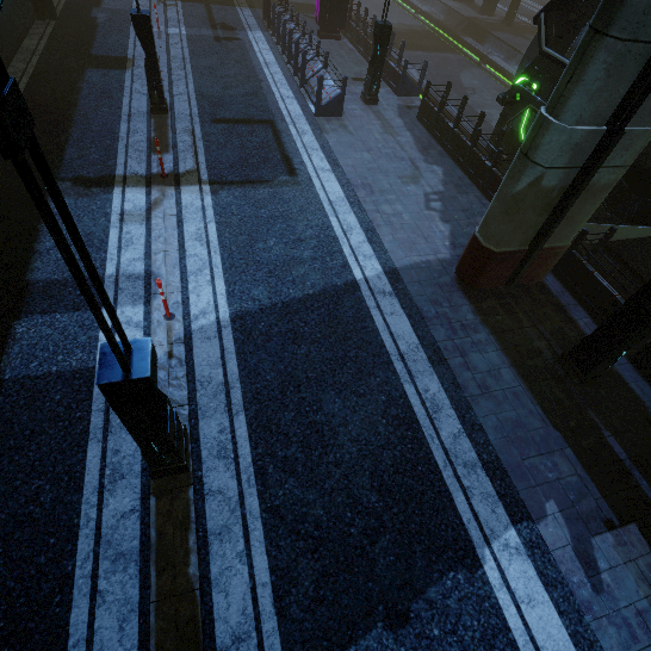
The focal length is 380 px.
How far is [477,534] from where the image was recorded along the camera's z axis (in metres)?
5.43

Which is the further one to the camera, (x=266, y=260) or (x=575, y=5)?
(x=575, y=5)

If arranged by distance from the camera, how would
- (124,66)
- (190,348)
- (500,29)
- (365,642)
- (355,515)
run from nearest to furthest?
(365,642)
(355,515)
(190,348)
(124,66)
(500,29)

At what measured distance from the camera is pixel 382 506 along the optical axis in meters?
5.51

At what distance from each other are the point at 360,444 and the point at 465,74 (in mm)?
24016

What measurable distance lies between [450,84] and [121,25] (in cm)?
1421

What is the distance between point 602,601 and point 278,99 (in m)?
15.7

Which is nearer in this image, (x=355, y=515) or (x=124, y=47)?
(x=355, y=515)

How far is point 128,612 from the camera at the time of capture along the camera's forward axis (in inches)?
175

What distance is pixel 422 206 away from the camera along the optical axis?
10.6m

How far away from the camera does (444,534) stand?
5374mm

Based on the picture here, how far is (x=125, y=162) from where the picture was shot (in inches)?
398

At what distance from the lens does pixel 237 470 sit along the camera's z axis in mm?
5574

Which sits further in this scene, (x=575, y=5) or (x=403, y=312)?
(x=575, y=5)

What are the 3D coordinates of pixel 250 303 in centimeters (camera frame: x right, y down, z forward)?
(-148, -44, 761)

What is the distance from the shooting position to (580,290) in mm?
8834

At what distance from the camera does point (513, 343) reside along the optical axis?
7814mm

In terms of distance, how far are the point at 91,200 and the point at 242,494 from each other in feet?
25.2

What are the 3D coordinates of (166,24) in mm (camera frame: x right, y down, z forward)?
(-7230, -13679, 17420)

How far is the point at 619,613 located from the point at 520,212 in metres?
6.24

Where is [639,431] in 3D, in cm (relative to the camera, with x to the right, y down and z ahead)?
(570, 192, 687)

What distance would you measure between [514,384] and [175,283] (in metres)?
6.87

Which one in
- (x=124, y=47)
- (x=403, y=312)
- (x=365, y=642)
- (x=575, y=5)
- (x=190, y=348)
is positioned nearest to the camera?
(x=365, y=642)
